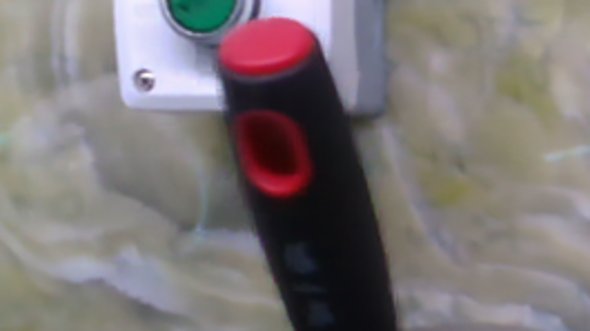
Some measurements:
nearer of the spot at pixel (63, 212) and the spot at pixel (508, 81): The spot at pixel (508, 81).
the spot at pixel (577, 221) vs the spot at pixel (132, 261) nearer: The spot at pixel (577, 221).
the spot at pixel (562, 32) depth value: 14.3 inches.
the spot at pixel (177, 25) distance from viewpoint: 12.5 inches.
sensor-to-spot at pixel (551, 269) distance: 14.4 inches.
